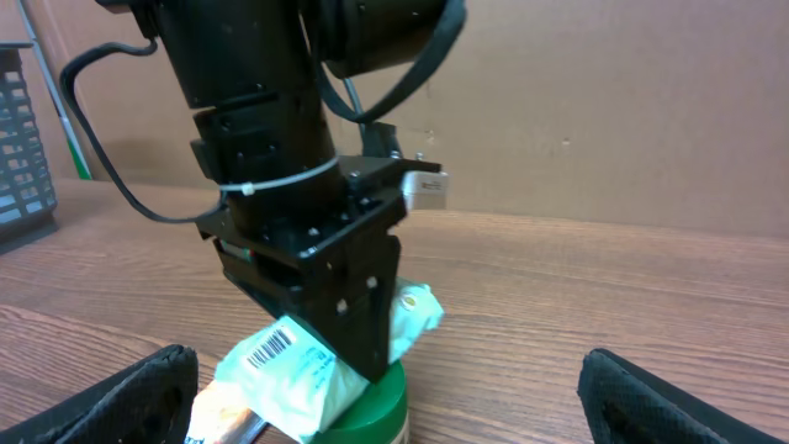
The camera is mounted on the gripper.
How far apart sideways are the gripper tips and the tissue packet at pixel [300, 384], and in what direction in cm? Left: 4.3 cm
how far ahead of the gripper tips is the tissue packet at pixel [300, 384] along its axis
Measure in cm. Approx. 6.6 cm
Quick one: in the hand's frame, is the tissue packet at pixel [300, 384] up or down from the tool line, and how far in cm? Down: 7.7 cm
